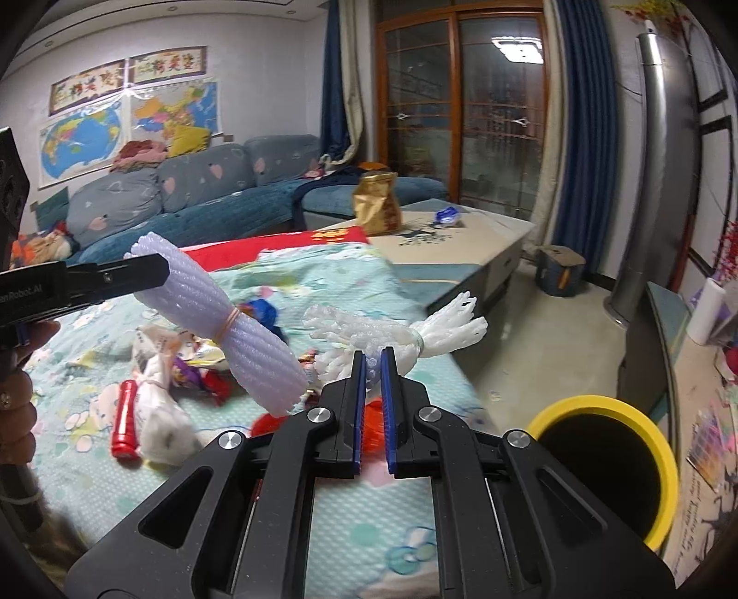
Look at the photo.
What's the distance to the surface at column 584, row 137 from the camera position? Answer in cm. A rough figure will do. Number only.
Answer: 118
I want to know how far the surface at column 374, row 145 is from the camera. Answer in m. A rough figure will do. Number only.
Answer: 2.59
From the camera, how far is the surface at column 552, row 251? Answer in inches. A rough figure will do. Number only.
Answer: 59
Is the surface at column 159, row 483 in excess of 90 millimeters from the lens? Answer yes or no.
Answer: Yes.
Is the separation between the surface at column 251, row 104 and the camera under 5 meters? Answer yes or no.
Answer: Yes.
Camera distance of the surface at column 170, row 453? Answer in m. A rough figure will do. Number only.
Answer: 0.16
